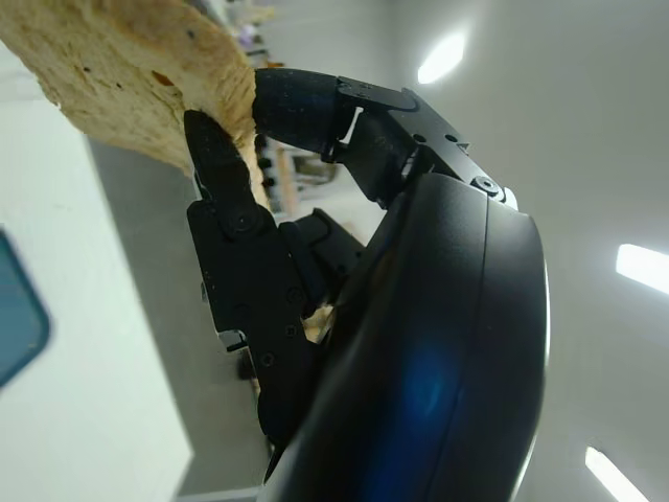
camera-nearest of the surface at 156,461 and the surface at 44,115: The surface at 44,115.
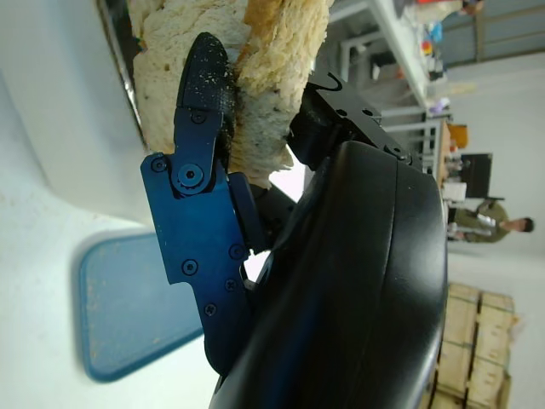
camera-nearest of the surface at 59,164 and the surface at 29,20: The surface at 29,20.
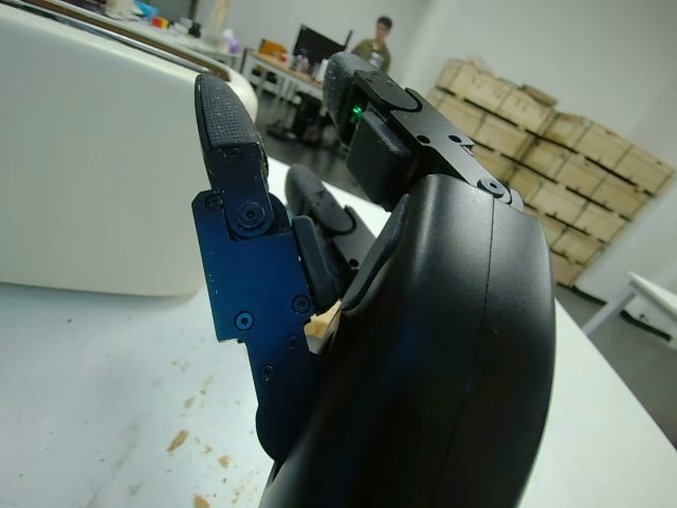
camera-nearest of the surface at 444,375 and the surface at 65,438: The surface at 444,375.
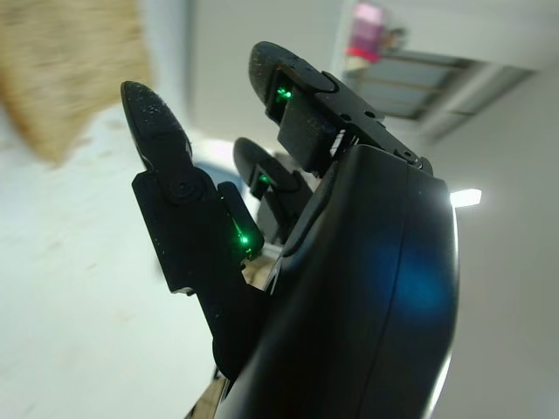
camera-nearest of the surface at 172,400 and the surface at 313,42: The surface at 313,42.
